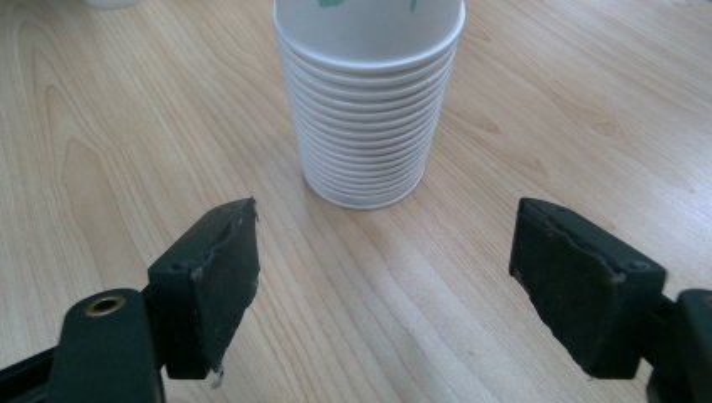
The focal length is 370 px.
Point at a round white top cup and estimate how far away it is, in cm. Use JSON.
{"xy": [356, 34], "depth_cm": 11.4}
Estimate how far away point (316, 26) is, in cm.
11.5
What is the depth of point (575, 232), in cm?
7.6
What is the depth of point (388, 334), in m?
0.166
